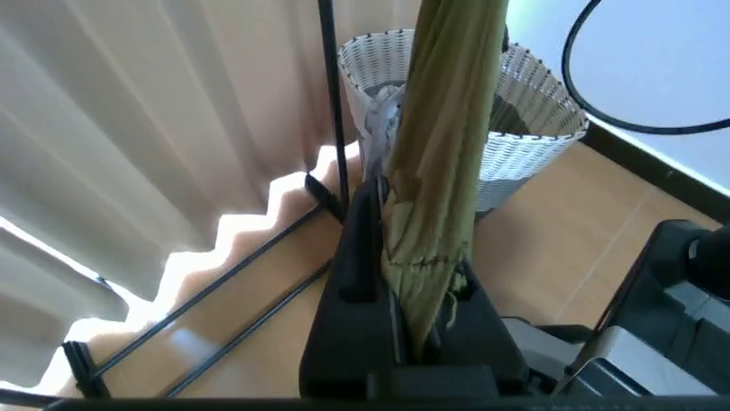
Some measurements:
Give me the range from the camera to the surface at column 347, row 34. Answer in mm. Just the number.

915

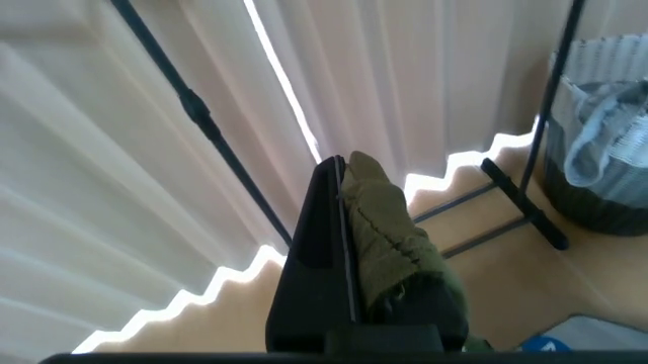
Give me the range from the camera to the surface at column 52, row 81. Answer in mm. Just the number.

570

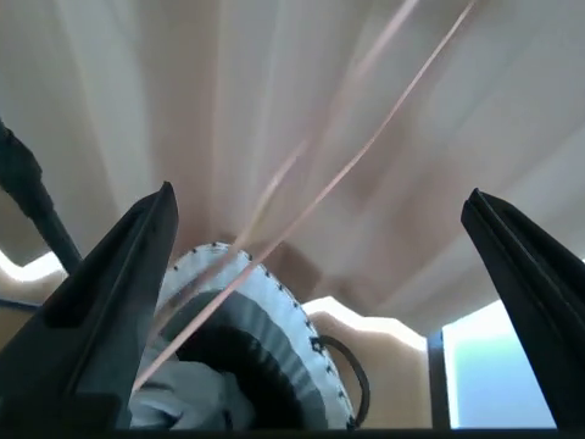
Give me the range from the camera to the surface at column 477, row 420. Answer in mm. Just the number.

900

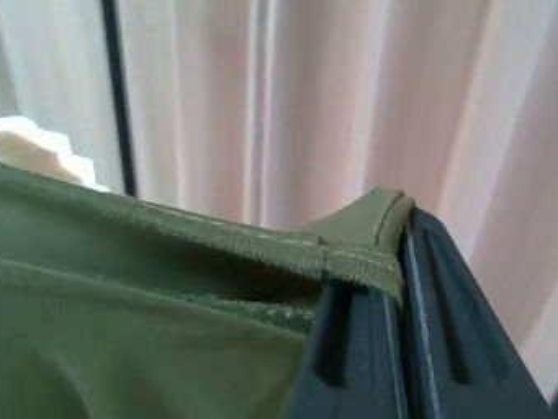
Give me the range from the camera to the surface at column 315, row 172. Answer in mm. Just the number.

764

